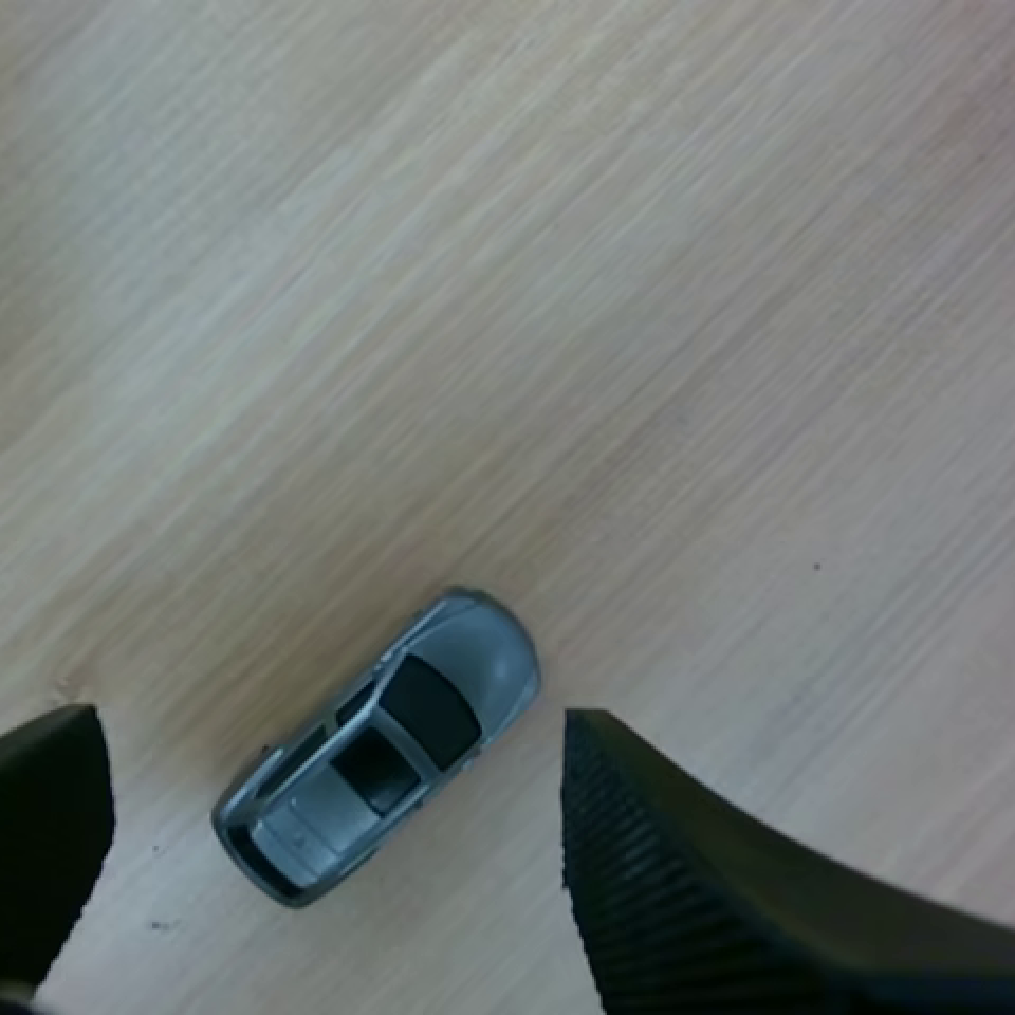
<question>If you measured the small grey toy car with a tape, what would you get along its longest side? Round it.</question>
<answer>Along its longest axis, the small grey toy car measures 7 centimetres.</answer>
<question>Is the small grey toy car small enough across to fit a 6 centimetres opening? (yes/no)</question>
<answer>yes</answer>
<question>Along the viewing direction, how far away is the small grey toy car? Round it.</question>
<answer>From where the picture was taken, the small grey toy car is about 14 centimetres away.</answer>
